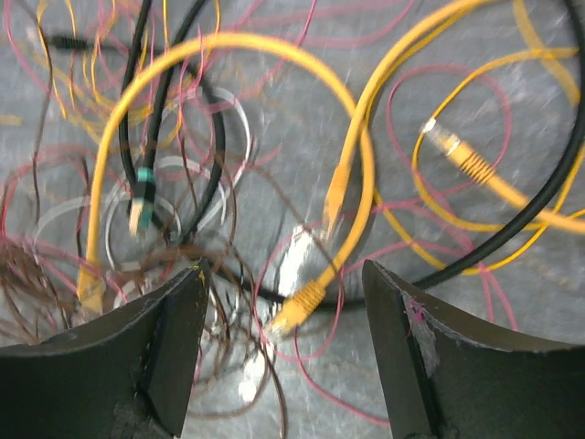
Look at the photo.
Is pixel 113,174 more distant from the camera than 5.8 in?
yep

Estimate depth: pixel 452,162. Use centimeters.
Approximately 19.2 cm.

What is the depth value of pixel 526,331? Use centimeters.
About 17.2 cm.

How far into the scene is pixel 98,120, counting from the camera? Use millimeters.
Depth: 277 mm.

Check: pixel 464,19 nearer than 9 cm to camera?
nope

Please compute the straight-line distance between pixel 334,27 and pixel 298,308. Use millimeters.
Best guess: 173 mm.

